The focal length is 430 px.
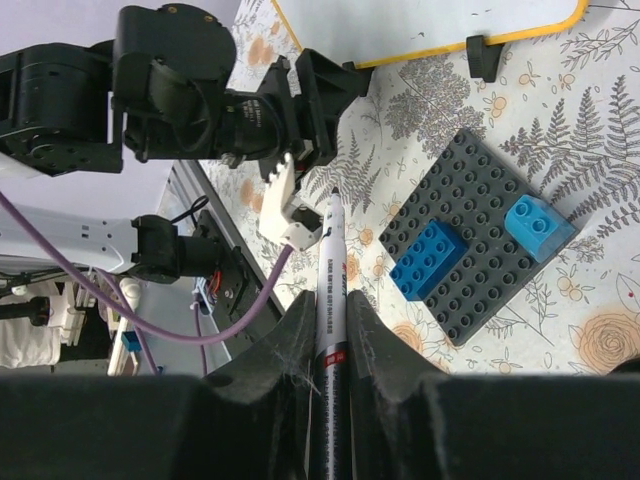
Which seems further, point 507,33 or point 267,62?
point 267,62

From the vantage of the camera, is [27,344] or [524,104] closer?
[524,104]

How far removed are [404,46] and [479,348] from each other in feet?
0.958

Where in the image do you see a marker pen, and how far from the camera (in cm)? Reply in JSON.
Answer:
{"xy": [327, 263], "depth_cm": 14.7}

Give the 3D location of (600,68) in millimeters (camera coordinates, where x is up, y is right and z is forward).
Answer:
(116, 189, 284)

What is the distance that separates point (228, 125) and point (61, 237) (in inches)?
11.91

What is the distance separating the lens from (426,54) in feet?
1.308

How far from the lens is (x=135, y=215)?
3.067 ft

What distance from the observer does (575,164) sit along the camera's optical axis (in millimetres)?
291

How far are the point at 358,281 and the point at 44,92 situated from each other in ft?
1.004

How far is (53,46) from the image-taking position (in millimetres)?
300

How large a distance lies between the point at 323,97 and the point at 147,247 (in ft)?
1.119

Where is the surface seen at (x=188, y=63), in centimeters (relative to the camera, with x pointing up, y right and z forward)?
(10.7, -8.0, 26.5)

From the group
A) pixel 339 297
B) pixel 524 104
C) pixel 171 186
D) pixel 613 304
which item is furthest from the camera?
pixel 171 186

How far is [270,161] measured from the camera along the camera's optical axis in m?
0.381

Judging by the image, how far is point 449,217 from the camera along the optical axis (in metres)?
0.355

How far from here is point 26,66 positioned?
11.59 inches

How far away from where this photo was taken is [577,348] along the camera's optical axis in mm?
279
